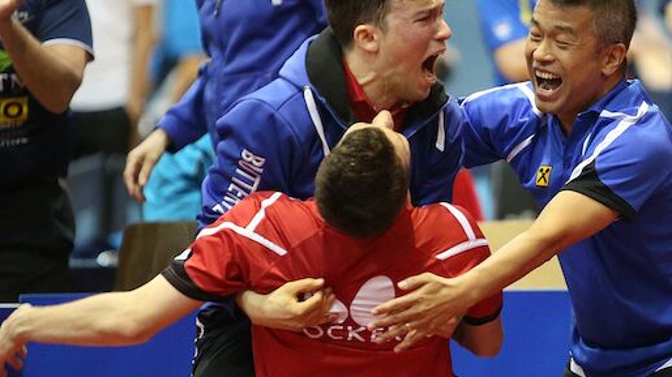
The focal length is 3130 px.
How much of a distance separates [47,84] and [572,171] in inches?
91.8

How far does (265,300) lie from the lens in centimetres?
707

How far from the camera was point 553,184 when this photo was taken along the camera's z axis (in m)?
8.13

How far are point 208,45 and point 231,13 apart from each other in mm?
606

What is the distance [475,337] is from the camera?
24.5 feet

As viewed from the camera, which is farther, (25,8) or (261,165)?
(25,8)

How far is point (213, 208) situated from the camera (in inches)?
314

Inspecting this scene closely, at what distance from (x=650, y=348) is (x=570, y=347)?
911 mm

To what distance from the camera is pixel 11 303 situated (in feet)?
32.8

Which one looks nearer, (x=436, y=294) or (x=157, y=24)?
(x=436, y=294)

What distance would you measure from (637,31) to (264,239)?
986 cm

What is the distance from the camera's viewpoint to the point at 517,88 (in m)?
8.65

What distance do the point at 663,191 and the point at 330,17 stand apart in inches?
38.0

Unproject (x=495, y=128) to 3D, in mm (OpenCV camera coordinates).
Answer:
(434, -164, 8537)

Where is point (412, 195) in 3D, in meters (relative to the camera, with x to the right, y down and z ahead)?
(0.20, 0.02, 7.95)

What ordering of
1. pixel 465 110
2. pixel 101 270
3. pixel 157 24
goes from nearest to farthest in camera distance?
pixel 465 110, pixel 101 270, pixel 157 24

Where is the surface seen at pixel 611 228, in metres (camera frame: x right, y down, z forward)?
(0.70, 0.10, 7.91)

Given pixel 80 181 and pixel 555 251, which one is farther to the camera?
pixel 80 181

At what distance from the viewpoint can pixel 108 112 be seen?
14.9 meters

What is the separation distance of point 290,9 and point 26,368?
134cm

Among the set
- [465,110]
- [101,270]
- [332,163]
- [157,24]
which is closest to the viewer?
[332,163]

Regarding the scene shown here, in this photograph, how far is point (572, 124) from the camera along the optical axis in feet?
26.6

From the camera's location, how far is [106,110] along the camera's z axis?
14894 millimetres
